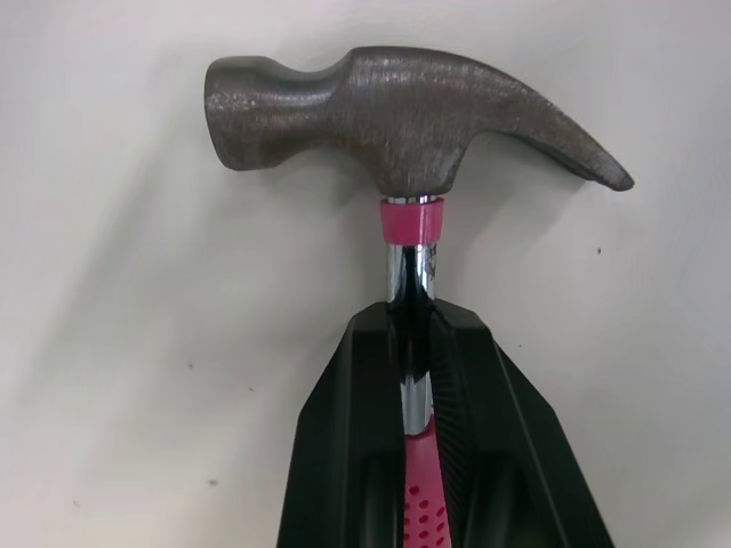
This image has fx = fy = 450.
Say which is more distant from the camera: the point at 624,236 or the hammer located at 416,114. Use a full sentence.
Of the two, the point at 624,236 and the hammer located at 416,114, the farther is the point at 624,236.
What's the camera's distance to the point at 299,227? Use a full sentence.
Along the camera's viewing axis, the point at 299,227 is 9.3 cm out.
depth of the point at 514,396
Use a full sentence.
From the lens, the point at 514,396 is about 6.7 cm away.
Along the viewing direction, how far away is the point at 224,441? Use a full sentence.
From the lens, the point at 224,441 is about 11.1 cm away.
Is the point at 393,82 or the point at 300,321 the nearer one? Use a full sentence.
Comparing the point at 393,82 with the point at 300,321, the nearer to the camera is the point at 393,82.
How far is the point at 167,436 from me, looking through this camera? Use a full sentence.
The distance between the lens and the point at 167,436 is 11.1 cm.
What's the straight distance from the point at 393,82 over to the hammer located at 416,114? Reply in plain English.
Straight-line distance, the point at 393,82 to the hammer located at 416,114: 0.6 cm.
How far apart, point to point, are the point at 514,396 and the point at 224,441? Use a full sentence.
In the real scene, the point at 514,396 and the point at 224,441 are separated by 7.6 cm, point to point.
